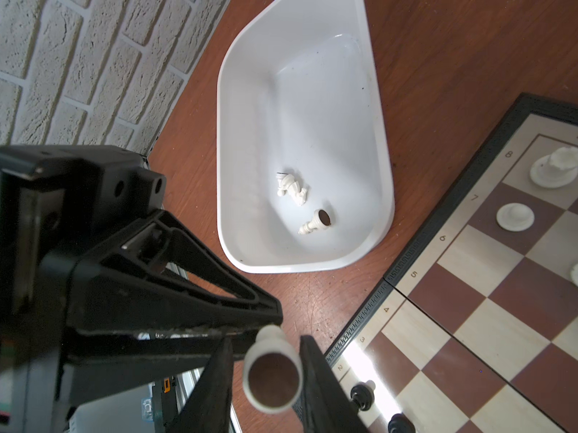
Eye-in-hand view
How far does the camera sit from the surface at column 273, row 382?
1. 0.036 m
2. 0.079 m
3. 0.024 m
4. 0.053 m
2.

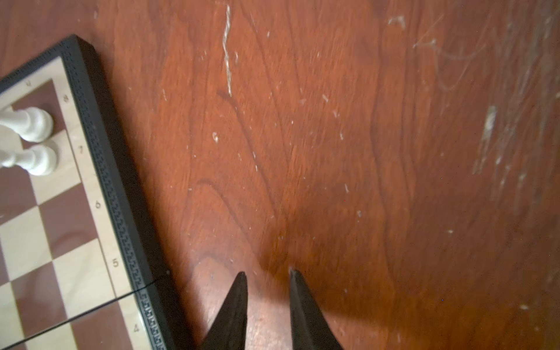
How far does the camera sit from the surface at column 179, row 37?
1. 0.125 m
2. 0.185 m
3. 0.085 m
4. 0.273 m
1.

